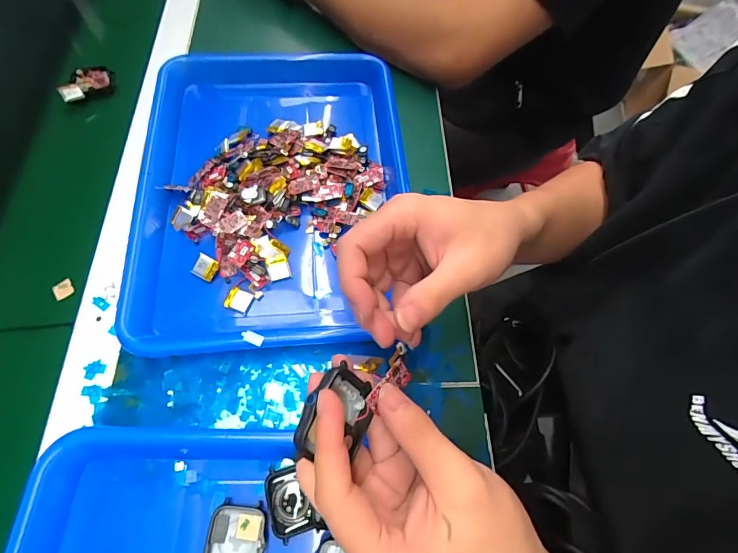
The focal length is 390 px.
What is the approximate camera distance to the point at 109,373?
1.036 ft

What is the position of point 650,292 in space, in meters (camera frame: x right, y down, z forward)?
(0.205, 0.012, 0.285)

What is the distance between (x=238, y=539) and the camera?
273 mm

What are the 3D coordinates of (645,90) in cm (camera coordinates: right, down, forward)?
(87.0, -58.7, 123.5)

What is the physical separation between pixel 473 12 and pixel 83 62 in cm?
118.4

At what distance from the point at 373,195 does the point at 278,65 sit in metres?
0.199

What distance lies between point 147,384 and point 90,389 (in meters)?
0.043

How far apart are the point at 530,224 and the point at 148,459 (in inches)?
12.53

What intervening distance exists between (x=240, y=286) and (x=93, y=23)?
3.542ft

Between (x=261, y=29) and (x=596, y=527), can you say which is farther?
(x=261, y=29)

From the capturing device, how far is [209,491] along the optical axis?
286 millimetres

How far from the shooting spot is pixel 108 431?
10.83 inches

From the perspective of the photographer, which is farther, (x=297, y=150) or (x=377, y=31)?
(x=377, y=31)

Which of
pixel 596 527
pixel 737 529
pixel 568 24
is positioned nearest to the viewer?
pixel 737 529

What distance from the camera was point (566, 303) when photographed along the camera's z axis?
36.2 centimetres

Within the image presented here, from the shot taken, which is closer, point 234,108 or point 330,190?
point 330,190

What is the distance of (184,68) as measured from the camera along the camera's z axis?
425mm

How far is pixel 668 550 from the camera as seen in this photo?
0.242 m

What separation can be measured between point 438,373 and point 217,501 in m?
0.194

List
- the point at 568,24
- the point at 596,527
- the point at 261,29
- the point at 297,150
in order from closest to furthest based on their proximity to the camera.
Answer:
the point at 596,527, the point at 297,150, the point at 568,24, the point at 261,29

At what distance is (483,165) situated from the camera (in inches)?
27.99

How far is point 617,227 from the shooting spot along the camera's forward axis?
0.981 ft

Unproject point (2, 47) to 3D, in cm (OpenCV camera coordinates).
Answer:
(-97.5, -60.9, 104.5)
